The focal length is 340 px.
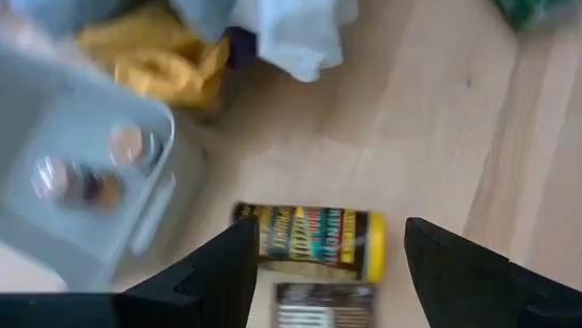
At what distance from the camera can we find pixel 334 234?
227 millimetres

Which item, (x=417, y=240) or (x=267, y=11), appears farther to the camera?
(x=267, y=11)

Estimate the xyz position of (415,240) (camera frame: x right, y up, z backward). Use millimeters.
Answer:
(35, -22, -95)

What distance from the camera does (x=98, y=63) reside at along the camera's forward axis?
0.768ft

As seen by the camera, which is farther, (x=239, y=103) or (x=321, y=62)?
(x=239, y=103)

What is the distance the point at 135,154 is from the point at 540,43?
0.341 meters

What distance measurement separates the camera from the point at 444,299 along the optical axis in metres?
0.080

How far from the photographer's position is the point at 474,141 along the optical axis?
0.906 feet

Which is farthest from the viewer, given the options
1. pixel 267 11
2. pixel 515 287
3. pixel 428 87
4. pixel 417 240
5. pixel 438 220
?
pixel 428 87

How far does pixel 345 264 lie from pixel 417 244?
0.137m

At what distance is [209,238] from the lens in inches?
11.23

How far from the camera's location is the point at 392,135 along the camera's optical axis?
0.937 feet

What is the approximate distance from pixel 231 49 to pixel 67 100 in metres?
0.196

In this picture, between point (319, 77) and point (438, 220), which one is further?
point (319, 77)

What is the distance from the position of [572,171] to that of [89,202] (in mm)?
383

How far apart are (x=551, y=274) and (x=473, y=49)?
0.625 ft

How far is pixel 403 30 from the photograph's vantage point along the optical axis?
306 mm

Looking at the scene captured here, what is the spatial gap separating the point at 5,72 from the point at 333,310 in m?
0.336

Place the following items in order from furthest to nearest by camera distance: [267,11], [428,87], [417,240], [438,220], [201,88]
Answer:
[428,87] → [438,220] → [201,88] → [267,11] → [417,240]

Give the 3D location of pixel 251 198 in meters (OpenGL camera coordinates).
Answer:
(-0.033, -0.029, -0.288)

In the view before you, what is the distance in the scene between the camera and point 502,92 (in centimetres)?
28.2

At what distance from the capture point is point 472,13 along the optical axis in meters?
0.301

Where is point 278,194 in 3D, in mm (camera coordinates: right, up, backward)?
(-10, -26, -286)
